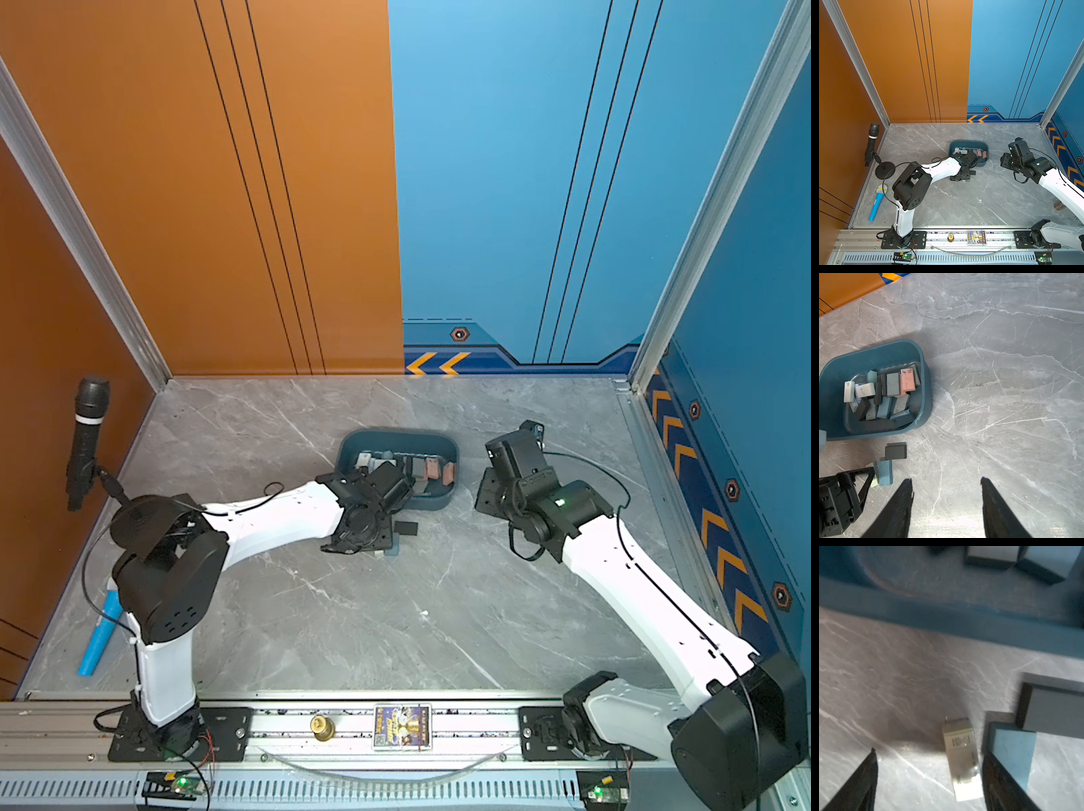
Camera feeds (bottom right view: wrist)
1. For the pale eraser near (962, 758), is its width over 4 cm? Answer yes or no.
no
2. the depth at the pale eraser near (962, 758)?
Approximately 3.9 in.
